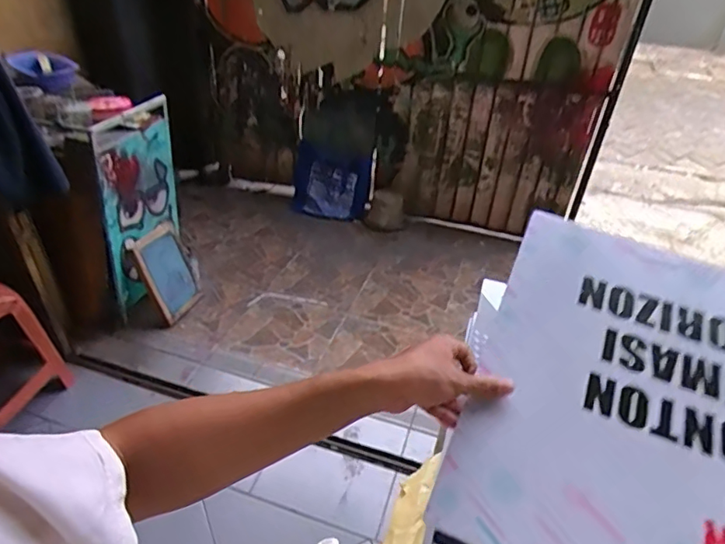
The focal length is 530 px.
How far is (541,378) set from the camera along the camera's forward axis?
1.782ft

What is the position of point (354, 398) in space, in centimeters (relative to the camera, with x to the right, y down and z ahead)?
(-0.7, 11.2, 46.9)

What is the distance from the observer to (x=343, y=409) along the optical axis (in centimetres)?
47.2

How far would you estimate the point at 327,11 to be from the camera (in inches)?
103.60

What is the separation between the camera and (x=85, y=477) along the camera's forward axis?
33.1 centimetres

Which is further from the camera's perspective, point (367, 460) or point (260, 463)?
point (367, 460)

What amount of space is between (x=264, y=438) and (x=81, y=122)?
1555 millimetres

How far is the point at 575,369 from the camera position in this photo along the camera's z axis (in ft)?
1.813

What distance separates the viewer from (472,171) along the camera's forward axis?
2866 millimetres

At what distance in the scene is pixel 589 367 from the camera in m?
0.556

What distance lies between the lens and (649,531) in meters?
0.462

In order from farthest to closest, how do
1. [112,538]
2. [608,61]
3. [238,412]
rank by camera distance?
[608,61] > [238,412] > [112,538]

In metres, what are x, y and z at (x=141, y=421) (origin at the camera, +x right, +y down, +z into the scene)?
(-0.176, 0.119, 0.413)

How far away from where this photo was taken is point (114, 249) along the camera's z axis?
1.884m

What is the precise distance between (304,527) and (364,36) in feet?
7.406

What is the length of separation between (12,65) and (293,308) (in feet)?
4.344

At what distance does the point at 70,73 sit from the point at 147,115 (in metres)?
0.267

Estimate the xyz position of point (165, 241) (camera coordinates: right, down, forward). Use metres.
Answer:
(-0.786, -0.122, 2.089)

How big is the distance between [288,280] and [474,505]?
201.8cm

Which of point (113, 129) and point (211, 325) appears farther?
point (211, 325)

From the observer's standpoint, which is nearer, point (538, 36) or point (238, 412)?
point (238, 412)

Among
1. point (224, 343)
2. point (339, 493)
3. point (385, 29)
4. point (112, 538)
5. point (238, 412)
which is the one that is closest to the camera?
point (112, 538)

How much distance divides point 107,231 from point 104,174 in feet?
0.727
